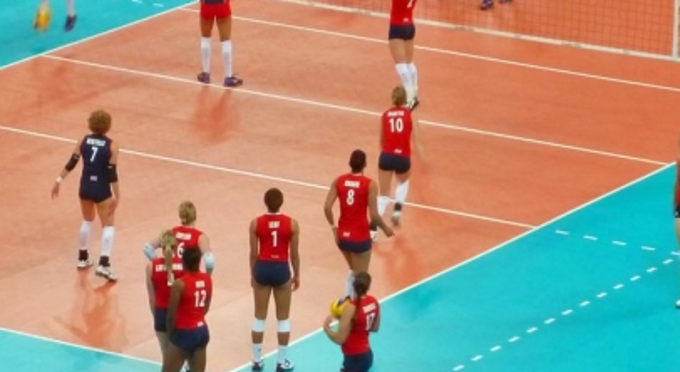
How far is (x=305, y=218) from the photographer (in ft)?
80.1

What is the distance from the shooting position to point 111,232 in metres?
22.4

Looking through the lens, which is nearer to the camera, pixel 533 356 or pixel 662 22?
pixel 533 356

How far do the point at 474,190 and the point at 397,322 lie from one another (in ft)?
14.3

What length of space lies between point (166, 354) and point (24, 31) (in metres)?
14.4

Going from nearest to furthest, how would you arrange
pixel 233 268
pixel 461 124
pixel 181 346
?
pixel 181 346 < pixel 233 268 < pixel 461 124

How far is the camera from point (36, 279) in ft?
74.2

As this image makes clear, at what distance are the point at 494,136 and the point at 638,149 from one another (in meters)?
2.06

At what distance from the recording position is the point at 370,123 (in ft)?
91.8

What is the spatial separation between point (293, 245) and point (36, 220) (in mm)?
5689

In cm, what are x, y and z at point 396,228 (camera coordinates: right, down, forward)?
(72, 55, 2430)

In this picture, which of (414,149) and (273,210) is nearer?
(273,210)

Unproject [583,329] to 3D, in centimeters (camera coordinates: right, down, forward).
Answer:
(276, 162, 2158)

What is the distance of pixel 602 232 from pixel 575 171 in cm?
218

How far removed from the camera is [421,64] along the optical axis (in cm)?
3067

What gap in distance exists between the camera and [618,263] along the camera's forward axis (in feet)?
76.7

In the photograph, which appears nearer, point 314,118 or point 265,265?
point 265,265

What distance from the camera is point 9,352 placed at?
67.9ft

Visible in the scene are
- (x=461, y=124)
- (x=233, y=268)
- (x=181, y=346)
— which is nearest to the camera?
(x=181, y=346)

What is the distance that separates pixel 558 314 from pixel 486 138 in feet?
19.5

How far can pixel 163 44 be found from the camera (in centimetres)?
3124

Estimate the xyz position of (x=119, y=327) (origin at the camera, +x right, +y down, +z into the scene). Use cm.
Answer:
(-249, 160, 2140)

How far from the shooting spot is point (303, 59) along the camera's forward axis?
30784 mm
